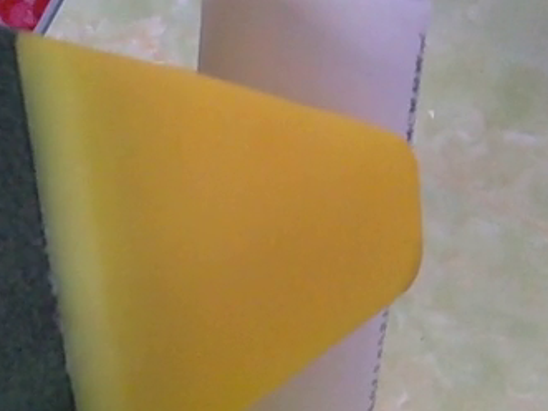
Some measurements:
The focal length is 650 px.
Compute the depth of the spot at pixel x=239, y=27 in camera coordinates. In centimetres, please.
approx. 6.8 centimetres

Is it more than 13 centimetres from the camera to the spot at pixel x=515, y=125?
yes

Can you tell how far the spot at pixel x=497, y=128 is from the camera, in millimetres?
approx. 301 millimetres

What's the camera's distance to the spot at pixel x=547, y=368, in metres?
approx. 0.258 metres

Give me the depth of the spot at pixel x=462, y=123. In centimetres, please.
approx. 31.1 centimetres

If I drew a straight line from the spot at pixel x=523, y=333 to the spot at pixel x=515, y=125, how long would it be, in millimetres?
approx. 93 millimetres

